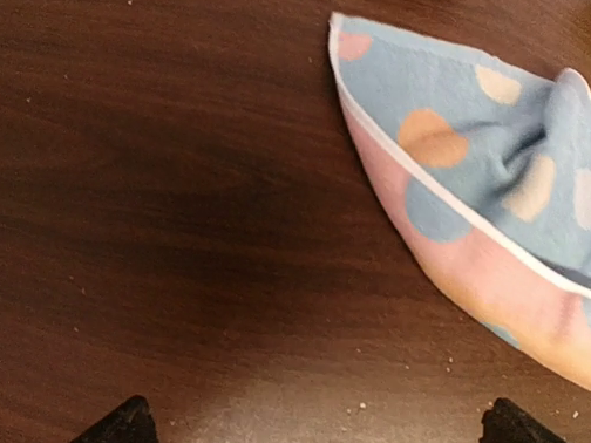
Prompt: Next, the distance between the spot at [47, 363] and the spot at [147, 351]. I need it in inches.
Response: It's about 2 in.

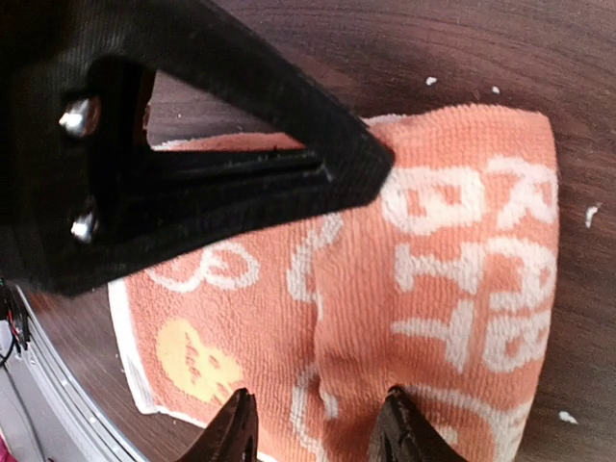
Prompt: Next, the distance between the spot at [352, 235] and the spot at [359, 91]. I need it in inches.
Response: It's about 2 in.

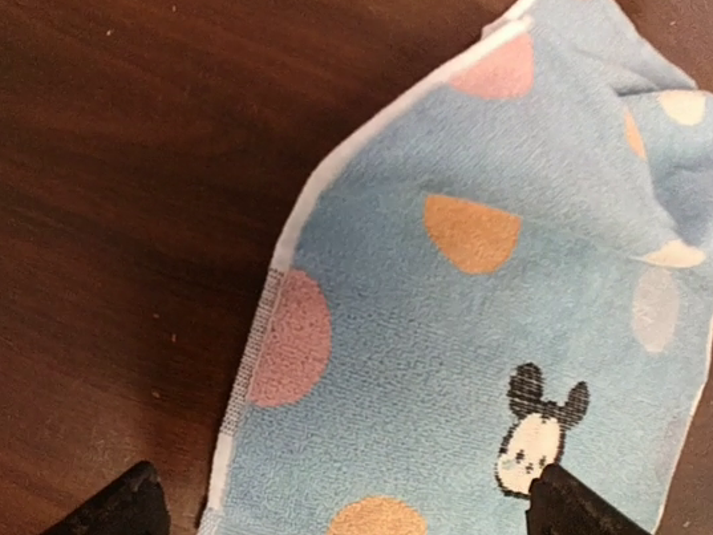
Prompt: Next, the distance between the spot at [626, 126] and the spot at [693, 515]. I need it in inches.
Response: It's about 10 in.

